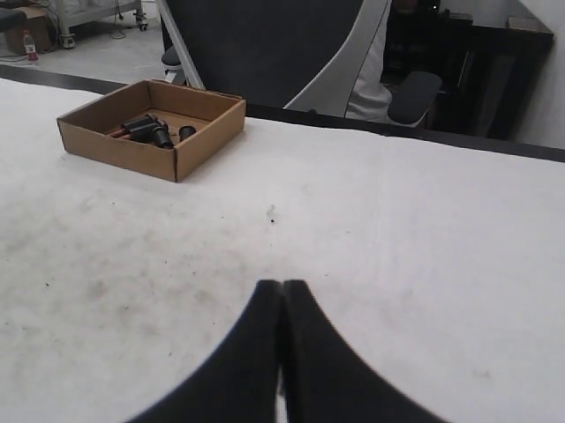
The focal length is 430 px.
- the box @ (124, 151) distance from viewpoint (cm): 45.4
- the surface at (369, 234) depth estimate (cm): 39.5
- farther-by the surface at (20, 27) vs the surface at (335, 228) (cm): 255.6
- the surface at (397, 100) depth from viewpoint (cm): 96.9
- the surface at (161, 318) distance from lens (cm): 30.4
